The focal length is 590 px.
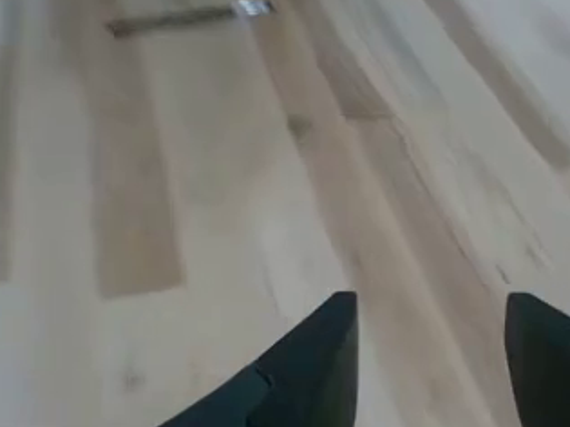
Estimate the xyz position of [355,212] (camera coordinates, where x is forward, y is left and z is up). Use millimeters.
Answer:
(381, -46, 1)

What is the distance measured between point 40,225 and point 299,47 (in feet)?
0.827

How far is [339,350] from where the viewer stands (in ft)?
0.269

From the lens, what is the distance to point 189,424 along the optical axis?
64 mm

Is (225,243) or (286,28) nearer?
(225,243)

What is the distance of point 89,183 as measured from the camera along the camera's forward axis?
39.3cm

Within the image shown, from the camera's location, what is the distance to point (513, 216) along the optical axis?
38.2 cm

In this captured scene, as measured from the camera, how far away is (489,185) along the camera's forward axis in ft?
1.313

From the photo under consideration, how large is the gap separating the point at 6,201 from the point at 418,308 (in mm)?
255

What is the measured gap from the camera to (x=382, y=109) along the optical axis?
1.482 feet

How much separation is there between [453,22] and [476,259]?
0.285 meters

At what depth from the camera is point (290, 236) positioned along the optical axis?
1.204 ft

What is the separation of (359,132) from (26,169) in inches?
8.70

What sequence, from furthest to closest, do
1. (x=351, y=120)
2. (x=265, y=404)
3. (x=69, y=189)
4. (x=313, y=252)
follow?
1. (x=351, y=120)
2. (x=69, y=189)
3. (x=313, y=252)
4. (x=265, y=404)

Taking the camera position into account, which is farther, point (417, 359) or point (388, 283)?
point (388, 283)

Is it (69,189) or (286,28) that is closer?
(69,189)

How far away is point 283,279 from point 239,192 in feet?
0.242

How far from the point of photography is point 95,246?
14.18 inches

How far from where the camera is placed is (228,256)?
0.357m

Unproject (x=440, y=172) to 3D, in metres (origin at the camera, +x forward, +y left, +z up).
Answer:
(0.407, -0.110, 0.029)

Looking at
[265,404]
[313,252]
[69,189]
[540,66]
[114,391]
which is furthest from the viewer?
[540,66]

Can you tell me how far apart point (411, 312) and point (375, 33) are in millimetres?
292

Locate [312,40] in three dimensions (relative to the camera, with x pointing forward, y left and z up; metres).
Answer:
(0.511, -0.025, 0.149)
